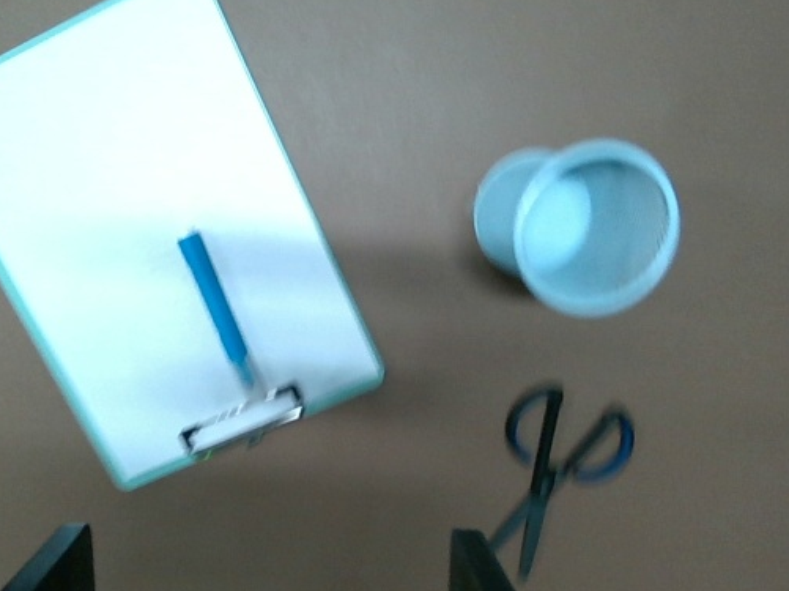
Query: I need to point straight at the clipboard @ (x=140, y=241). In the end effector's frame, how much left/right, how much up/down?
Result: Left by 11.0 cm; up by 8.5 cm
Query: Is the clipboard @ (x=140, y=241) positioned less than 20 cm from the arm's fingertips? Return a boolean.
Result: False
